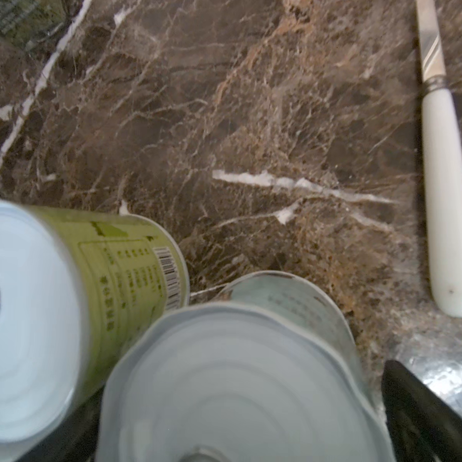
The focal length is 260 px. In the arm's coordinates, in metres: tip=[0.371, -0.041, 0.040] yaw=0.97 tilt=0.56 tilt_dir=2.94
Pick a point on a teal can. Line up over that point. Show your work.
Teal can: pixel (245, 379)
Going straight down, the gripper lands at: (260, 376)
Gap right in the image ~ 0.004 m
Gap up in the image ~ 0.015 m
Image right, in the arm's axes = (cos(yaw), sin(yaw)) = (cos(0.97), sin(0.97)) = (0.565, 0.825)
Image up, in the arm's axes = (-sin(yaw), cos(yaw)) = (-0.825, 0.565)
Move = gap right * image right + gap up * image up = 0.004 * (0.565, 0.825) + 0.015 * (-0.825, 0.565) = (-0.010, 0.012) m
Goal = tip + move = (0.371, -0.041) + (-0.010, 0.012) = (0.361, -0.029) m
Length of the move = sqrt((-0.010)**2 + 0.012**2) = 0.016 m
Lined up to begin with (within 0.02 m)? 0.016 < 0.02, so yes
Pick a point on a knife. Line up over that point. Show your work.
Knife: pixel (449, 208)
Going straight down, the gripper lands at: (260, 376)
Gap right in the image ~ 0.070 m
Gap up in the image ~ 0.057 m
Image right, in the arm's axes = (cos(yaw), sin(yaw)) = (cos(0.97), sin(0.97)) = (0.565, 0.825)
Image up, in the arm's axes = (-sin(yaw), cos(yaw)) = (-0.825, 0.565)
Move = gap right * image right + gap up * image up = 0.070 * (0.565, 0.825) + 0.057 * (-0.825, 0.565) = (-0.007, 0.090) m
Goal = tip + move = (0.371, -0.041) + (-0.007, 0.090) = (0.364, 0.049) m
Length of the move = sqrt((-0.007)**2 + 0.090**2) = 0.090 m
Lined up to begin with (within 0.02 m)? 0.090 >= 0.02, so no
